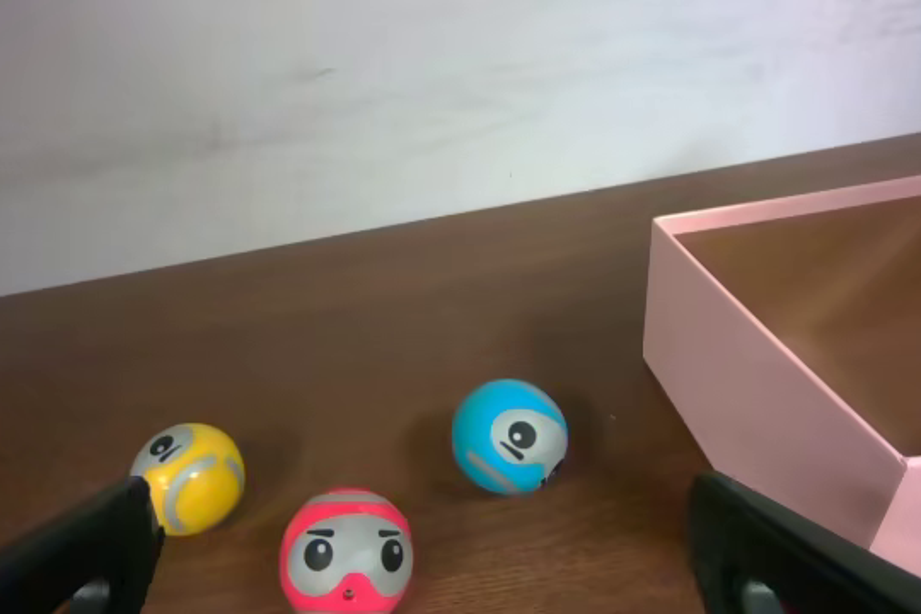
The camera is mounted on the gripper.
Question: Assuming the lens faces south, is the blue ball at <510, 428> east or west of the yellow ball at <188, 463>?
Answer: west

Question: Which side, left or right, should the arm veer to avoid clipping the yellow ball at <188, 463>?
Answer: right

